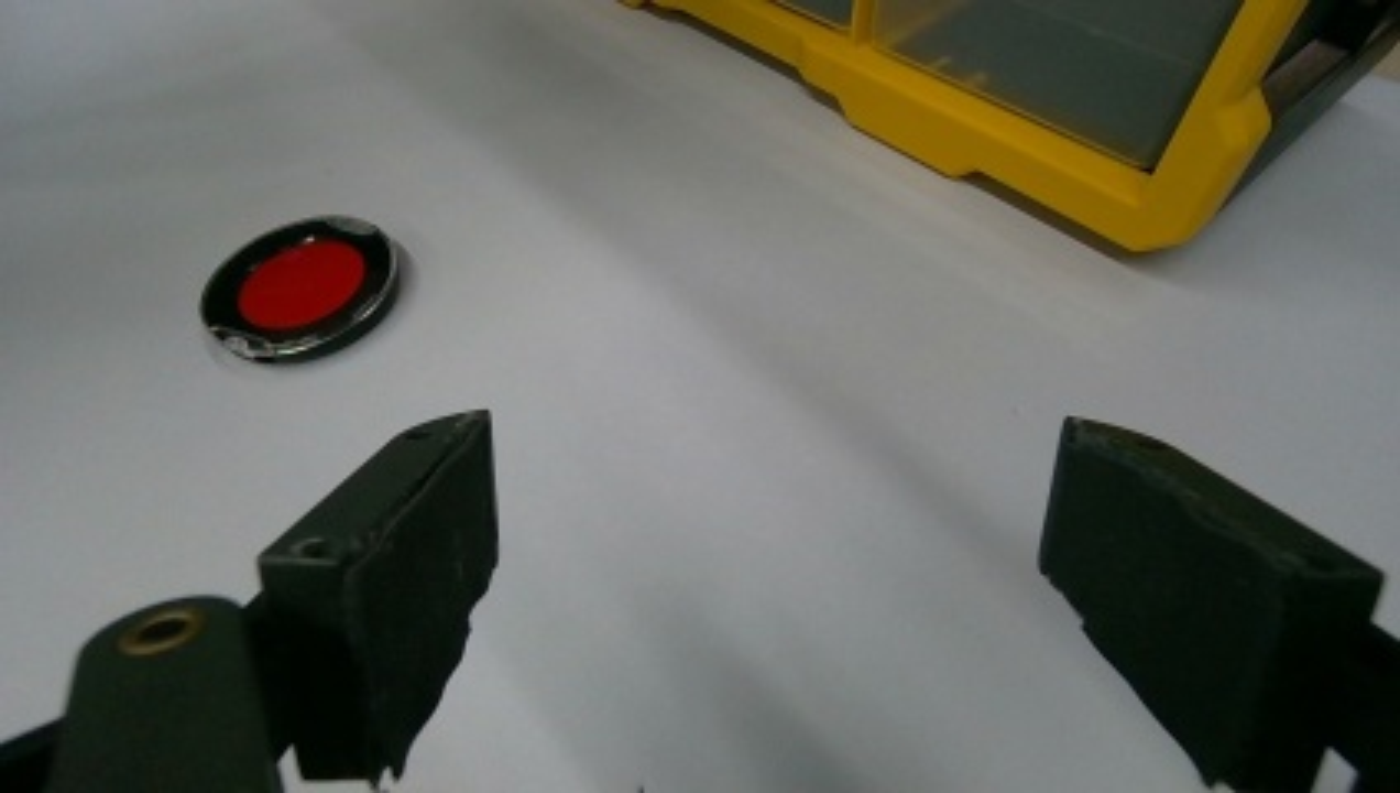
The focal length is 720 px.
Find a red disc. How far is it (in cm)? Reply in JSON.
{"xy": [295, 289], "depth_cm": 23.3}
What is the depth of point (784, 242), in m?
0.243
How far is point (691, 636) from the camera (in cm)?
16.5
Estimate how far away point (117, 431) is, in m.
0.213
